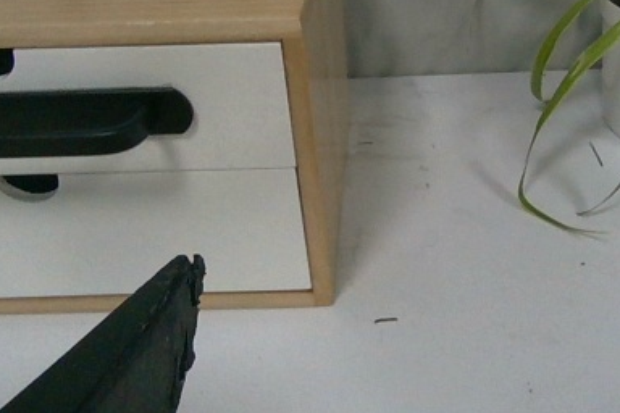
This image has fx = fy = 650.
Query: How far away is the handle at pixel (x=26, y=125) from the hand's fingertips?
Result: 29.6 centimeters
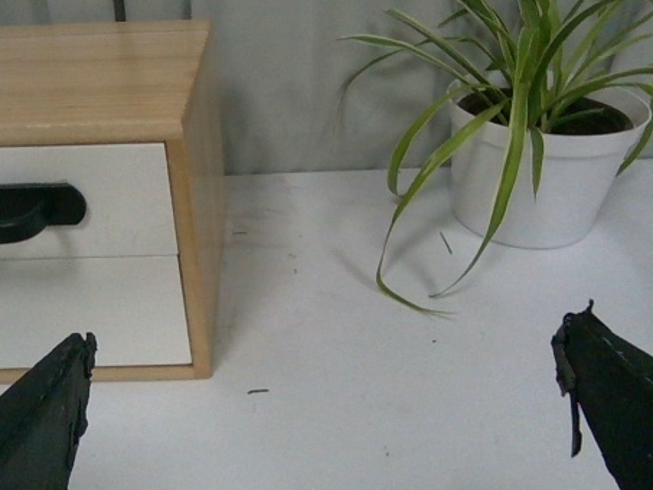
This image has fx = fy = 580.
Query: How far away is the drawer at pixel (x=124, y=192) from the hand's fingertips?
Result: 25.9 centimeters
